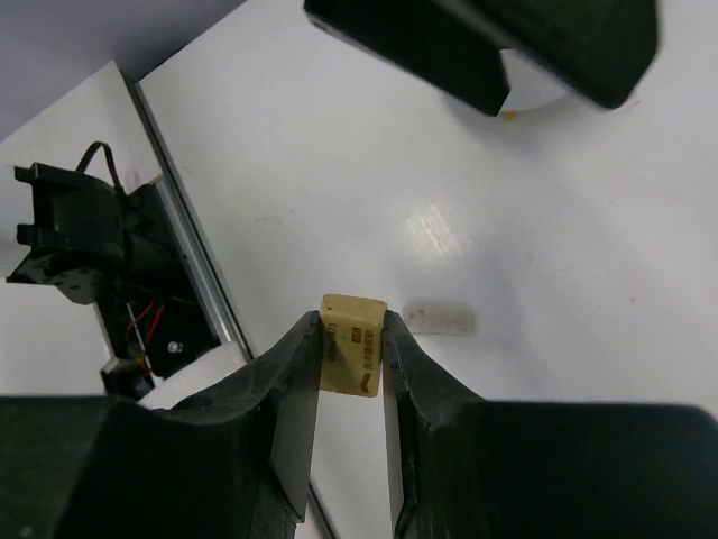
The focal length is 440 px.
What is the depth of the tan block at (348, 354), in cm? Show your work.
Physical size ≈ 3.2 cm
Opposite edges: (344, 393), (355, 296)
Size in the image = sqrt((355 - 344)^2 + (393 - 296)^2) = 98 px
Distance = focal length * physical size / size in the image = 440 * 3.2 / 98 = 14.4 cm
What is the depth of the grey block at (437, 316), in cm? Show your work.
Physical size ≈ 2.5 cm
Opposite edges: (437, 303), (437, 334)
Size in the image = 334 - 303 = 31 px
Distance = focal length * physical size / size in the image = 440 * 2.5 / 31 = 35.5 cm
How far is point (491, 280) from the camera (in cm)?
35.2
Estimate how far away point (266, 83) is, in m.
0.47
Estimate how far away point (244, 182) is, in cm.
44.5
